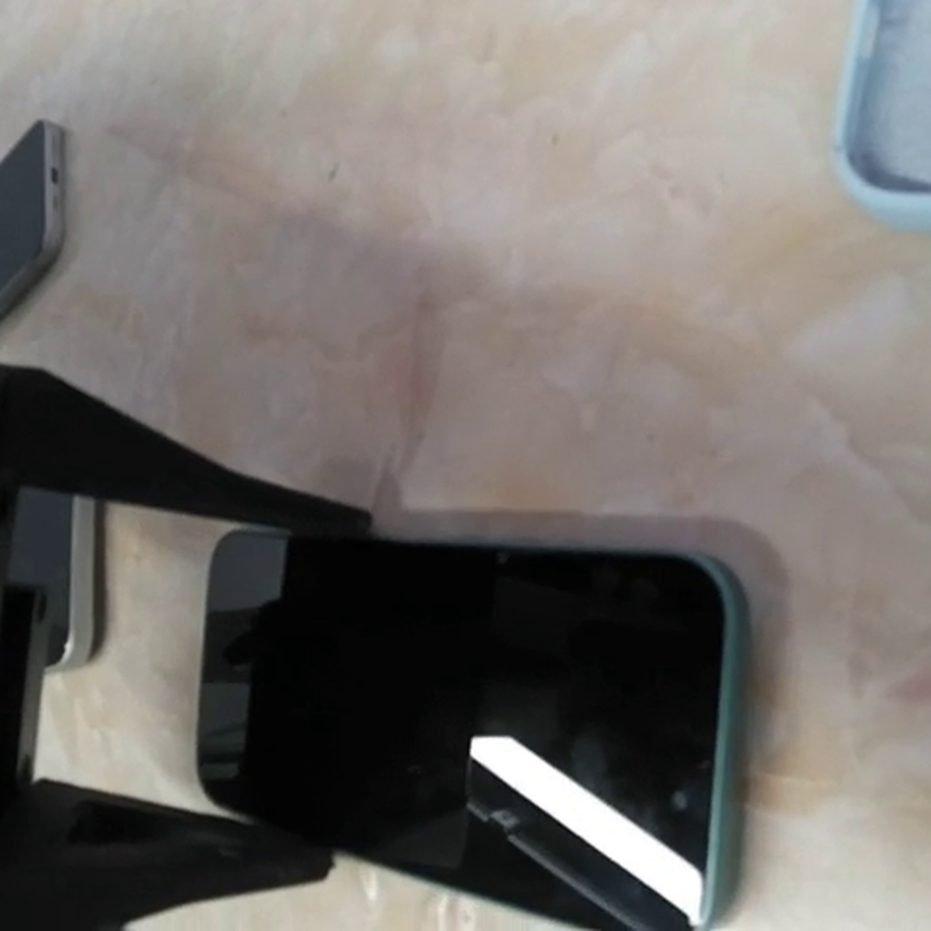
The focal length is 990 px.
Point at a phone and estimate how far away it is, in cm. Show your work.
Location: (493, 722)
Endpoints: (462, 888), (481, 545)
Span in pixels = √((481 − 462)² + (888 − 545)²) = 344 px
True span ≈ 6.9 cm
Depth = focal length × true span ÷ span in pixels = 990 × 6.9 ÷ 344 = 19.9 cm
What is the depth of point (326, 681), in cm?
21.5
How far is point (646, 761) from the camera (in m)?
0.168
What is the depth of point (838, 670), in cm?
16.2
